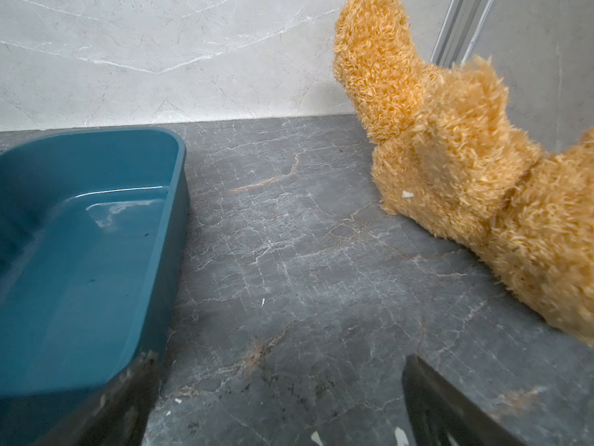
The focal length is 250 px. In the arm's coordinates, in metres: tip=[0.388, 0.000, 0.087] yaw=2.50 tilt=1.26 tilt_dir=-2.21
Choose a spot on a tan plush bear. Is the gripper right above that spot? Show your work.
Tan plush bear: at (478, 173)
Spot straight below the gripper: (283, 413)
Offset right in the image: about 0.113 m
Offset up in the image: about 0.092 m
Image right, in the arm's axes = (cos(yaw), sin(yaw)) = (cos(2.50), sin(2.50)) = (-0.801, 0.598)
Image up, in the arm's axes = (-sin(yaw), cos(yaw)) = (-0.598, -0.801)
Move = offset right * image right + offset up * image up = 0.113 * (-0.801, 0.598) + 0.092 * (-0.598, -0.801) = (-0.146, -0.006) m
New position = tip + move = (0.388, 0.000) + (-0.146, -0.006) = (0.242, -0.006) m
Distance to move = sqrt((-0.146)^2 + (-0.006)^2) = 0.146 m
Lined up (within 0.02 m)? 0.146 >= 0.02, so no
